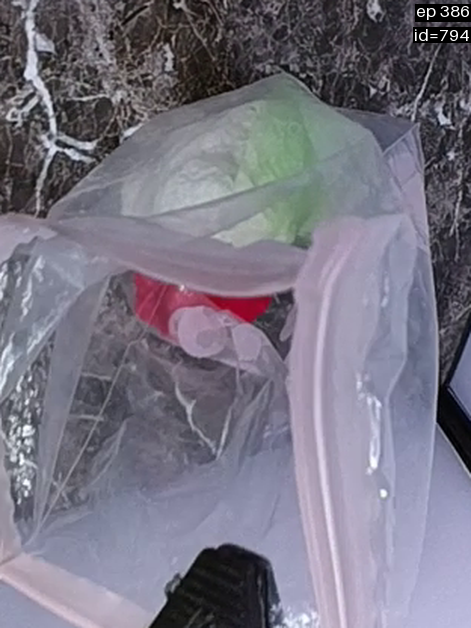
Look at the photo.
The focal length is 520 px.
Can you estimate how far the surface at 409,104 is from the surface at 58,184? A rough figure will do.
24 cm.
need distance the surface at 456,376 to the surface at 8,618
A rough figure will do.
63 cm.
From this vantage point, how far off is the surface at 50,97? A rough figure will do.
25 cm.
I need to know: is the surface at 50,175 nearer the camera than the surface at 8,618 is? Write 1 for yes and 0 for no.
1
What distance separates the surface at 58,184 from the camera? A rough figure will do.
29 cm.
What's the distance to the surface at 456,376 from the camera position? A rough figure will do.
63 cm.
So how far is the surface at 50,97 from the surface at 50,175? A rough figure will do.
5 cm.
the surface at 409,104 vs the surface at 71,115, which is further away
The surface at 409,104.
